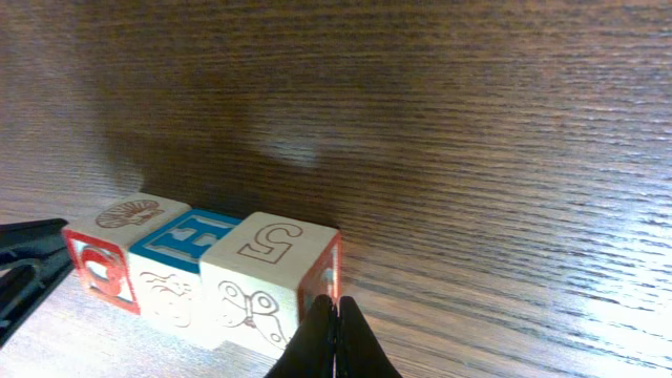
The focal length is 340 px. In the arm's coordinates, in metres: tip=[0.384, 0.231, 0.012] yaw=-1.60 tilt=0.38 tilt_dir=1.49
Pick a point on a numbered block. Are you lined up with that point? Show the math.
Numbered block: pixel (269, 275)
Going straight down, the gripper lands at: (355, 271)
Error right in the image ≈ -0.014 m
Error up in the image ≈ 0.015 m
Image right, in the arm's axes = (cos(yaw), sin(yaw)) = (cos(-1.60), sin(-1.60)) = (-0.029, -1.000)
Image up, in the arm's axes = (-sin(yaw), cos(yaw)) = (1.000, -0.029)
Move = error right * image right + error up * image up = -0.014 * (-0.029, -1.000) + 0.015 * (1.000, -0.029) = (0.015, 0.014) m
New position = tip + move = (0.384, 0.231) + (0.015, 0.014) = (0.399, 0.245) m
Distance to move = sqrt(0.015^2 + 0.014^2) = 0.021 m
Lined up (within 0.02 m)? 0.021 >= 0.02, so no
